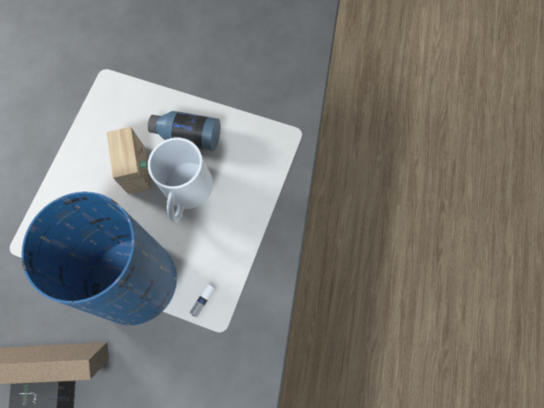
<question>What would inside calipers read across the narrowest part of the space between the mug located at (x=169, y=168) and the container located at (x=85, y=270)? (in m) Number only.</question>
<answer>0.04</answer>
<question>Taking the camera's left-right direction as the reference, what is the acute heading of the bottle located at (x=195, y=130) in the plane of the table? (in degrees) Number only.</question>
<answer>13</answer>
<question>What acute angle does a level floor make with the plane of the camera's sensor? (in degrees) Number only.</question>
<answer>19</answer>
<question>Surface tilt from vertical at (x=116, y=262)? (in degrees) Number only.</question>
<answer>90</answer>
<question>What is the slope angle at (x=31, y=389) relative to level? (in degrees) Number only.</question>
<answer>0</answer>
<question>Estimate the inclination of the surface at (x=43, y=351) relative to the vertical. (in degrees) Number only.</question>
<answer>23</answer>
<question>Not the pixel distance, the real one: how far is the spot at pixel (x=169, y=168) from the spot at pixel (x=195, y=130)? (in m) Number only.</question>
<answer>0.08</answer>
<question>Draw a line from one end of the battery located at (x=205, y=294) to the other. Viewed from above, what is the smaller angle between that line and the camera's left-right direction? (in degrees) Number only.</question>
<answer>59</answer>
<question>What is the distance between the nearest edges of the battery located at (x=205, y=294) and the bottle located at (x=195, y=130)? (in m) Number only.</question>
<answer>0.21</answer>
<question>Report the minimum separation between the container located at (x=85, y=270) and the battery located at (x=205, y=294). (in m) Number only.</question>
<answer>0.04</answer>
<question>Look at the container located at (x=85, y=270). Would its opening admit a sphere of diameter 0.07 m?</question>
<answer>yes</answer>
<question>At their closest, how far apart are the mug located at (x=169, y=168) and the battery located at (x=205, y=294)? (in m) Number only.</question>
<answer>0.10</answer>
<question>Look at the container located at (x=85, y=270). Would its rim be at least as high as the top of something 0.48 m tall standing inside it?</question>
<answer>no</answer>
